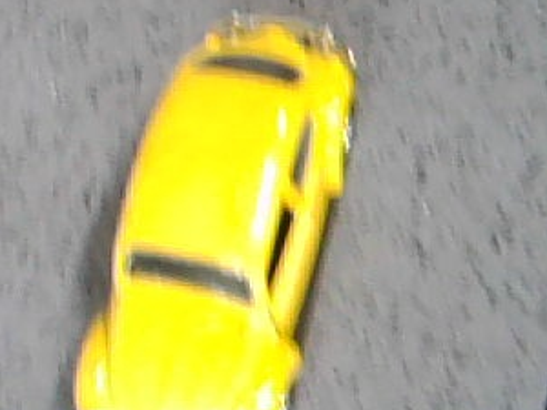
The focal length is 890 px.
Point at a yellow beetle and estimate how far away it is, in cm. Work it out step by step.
Pixel: (190, 359)
Opposite edges: (119, 229), (310, 277)
Span in the image = √((310 − 119)² + (277 − 229)²) = 197 px
Physical span ≈ 4.4 cm
Depth = focal length × physical span ÷ span in the image = 890 × 4.4 ÷ 197 = 19.9 cm
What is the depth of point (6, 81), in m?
0.265
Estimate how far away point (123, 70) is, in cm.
25.9
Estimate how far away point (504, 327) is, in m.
0.214
